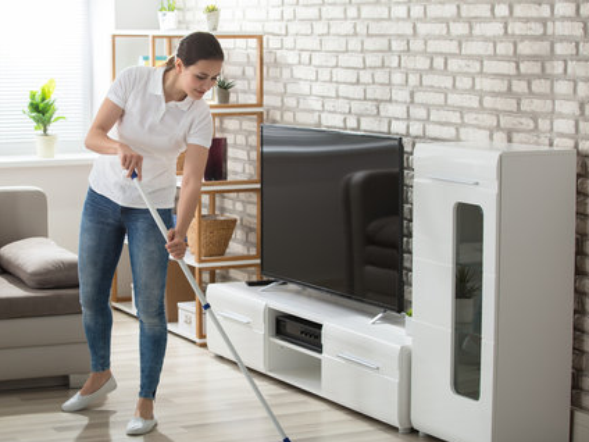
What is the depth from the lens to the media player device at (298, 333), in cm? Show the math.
Edge pixels: (274, 324), (321, 339)
Physical size across the line of sight ~ 20.5 cm
Apparent size = sqrt((321 - 274)**2 + (339 - 324)**2) = 49 px
Focal length ~ 1160 px
Distance = focal length * physical size / apparent size = 1160 * 20.5 / 49 = 485.3 cm
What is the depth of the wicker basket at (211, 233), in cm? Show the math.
Edge pixels: (189, 234), (233, 234)
Physical size across the line of sight ~ 21.3 cm
Apparent size = 233 - 189 = 44 px
Distance = focal length * physical size / apparent size = 1160 * 21.3 / 44 = 561.5 cm
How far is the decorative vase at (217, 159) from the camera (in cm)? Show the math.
Edge pixels: (216, 137), (215, 181)
Physical size across the line of sight ~ 21.2 cm
Apparent size = sqrt((216 - 215)**2 + (181 - 137)**2) = 44 px
Distance = focal length * physical size / apparent size = 1160 * 21.2 / 44 = 558.9 cm
